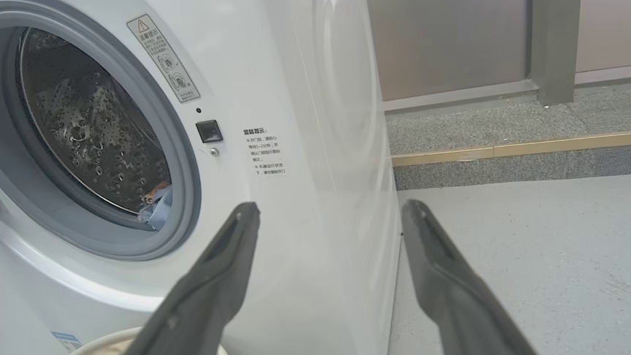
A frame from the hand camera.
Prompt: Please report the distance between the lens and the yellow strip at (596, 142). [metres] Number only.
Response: 0.841

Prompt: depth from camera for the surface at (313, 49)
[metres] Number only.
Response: 0.354

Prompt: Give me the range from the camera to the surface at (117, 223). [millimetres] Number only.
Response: 559

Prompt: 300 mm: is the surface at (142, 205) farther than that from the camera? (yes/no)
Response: yes

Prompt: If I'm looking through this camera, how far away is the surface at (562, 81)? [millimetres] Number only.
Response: 993

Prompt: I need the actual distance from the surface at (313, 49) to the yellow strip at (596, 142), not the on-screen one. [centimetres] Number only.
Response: 85.0

